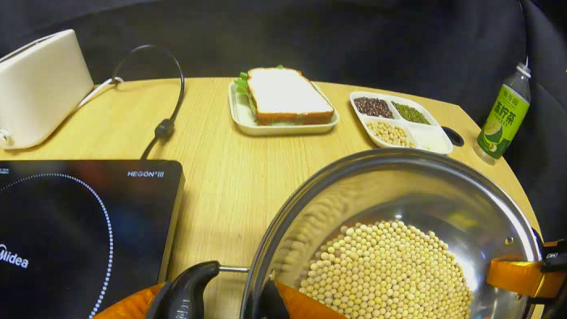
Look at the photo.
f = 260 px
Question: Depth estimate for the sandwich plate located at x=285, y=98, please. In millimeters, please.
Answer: 328 mm

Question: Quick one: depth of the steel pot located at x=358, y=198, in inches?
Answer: 7.8 in

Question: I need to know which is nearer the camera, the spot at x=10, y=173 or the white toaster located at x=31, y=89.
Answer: The spot at x=10, y=173

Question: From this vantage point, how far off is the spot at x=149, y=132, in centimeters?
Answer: 30.3 cm

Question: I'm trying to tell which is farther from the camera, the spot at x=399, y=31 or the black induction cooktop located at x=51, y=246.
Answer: The spot at x=399, y=31

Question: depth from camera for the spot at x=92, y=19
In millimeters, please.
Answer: 347 mm

